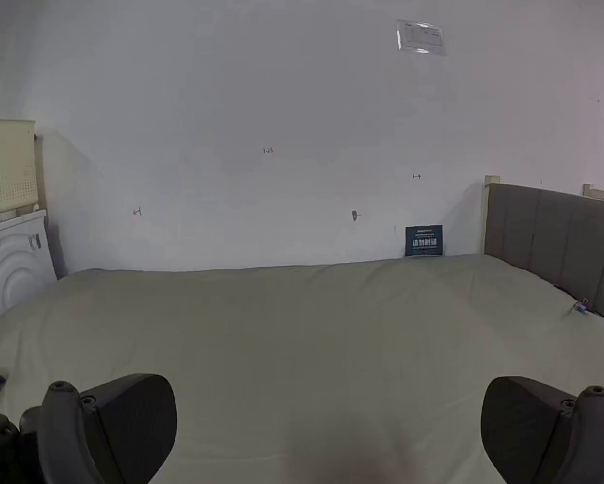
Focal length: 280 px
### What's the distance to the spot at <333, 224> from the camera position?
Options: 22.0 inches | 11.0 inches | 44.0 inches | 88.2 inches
44.0 inches

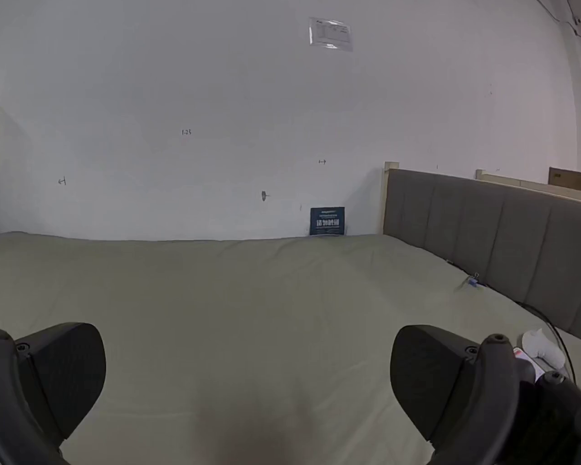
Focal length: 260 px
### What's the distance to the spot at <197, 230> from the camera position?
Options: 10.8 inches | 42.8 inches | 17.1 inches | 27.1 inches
42.8 inches

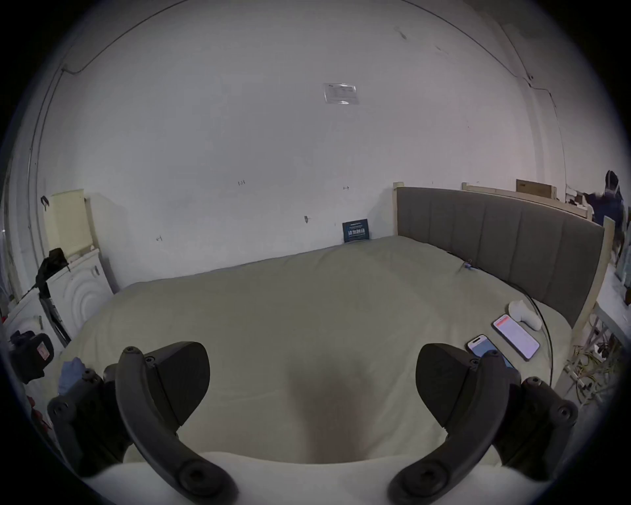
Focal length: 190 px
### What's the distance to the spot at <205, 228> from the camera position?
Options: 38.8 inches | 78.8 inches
38.8 inches

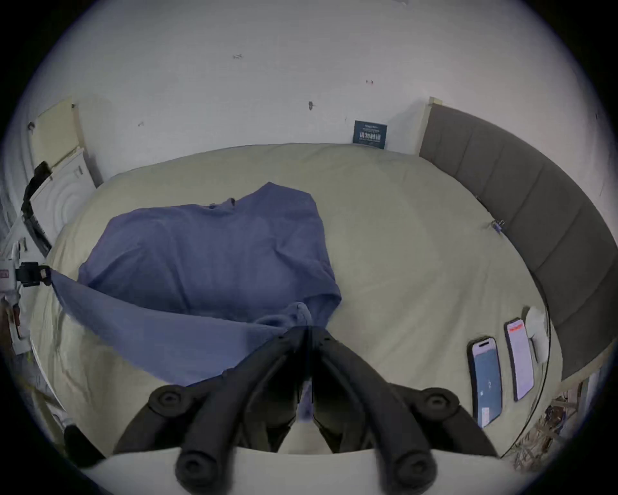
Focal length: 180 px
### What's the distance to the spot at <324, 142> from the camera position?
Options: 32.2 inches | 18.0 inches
32.2 inches

